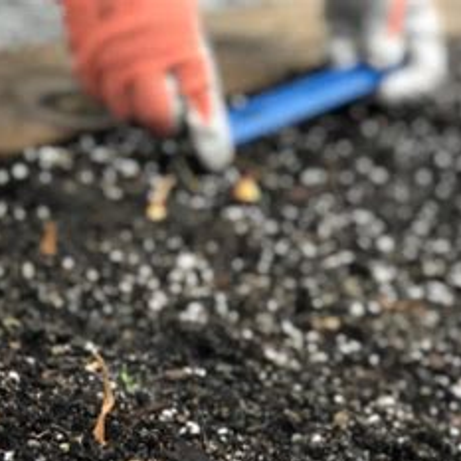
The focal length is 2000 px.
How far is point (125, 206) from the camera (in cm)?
131.8
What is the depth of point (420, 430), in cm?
113.7
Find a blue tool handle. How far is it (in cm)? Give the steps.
Location: (301, 101)
Edge pixels: (230, 127), (386, 72)
Apparent span = √((386 − 230)² + (127 − 72)²) = 165 px
Physical span ≈ 12.0 cm
Distance from the camera = focal length × physical span / apparent span = 2000 × 12.0 / 165 = 145.5 cm
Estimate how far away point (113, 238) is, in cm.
127.9
